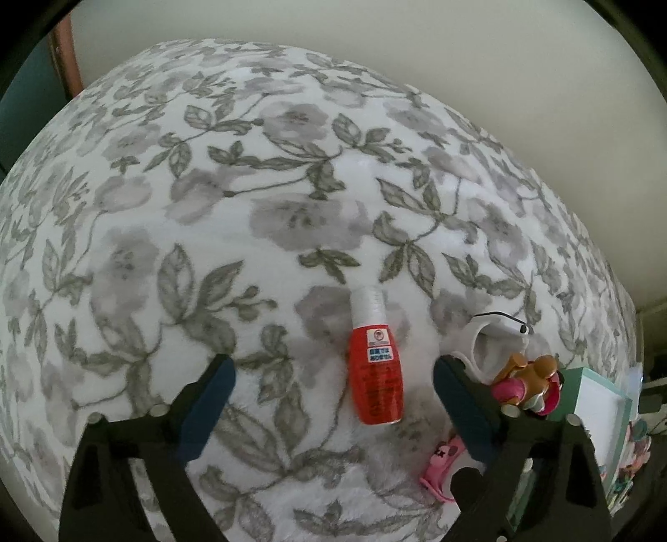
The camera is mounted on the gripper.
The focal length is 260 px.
Operator: camera to the floral bedspread at (209,200) distance pls
Roughly is fine.
Robot: 6 inches
Operator: So how far is the spot at pixel (414,327) from the floral bedspread at (209,200)? Roughly is fine.
Robot: 6 inches
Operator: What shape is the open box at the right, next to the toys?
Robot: Rectangular
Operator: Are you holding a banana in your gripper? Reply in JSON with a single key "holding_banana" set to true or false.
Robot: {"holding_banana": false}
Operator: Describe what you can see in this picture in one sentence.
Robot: Between my two dark gripper fingers, a small red bottle with a white top lies on a white cloth with a grey floral pattern, with a few colourful toy-like items and a green-edged box to the right.
Operator: How much distance separates the camera from the spot at pixel (414,327)? Roughly is fine.
Robot: 6 inches
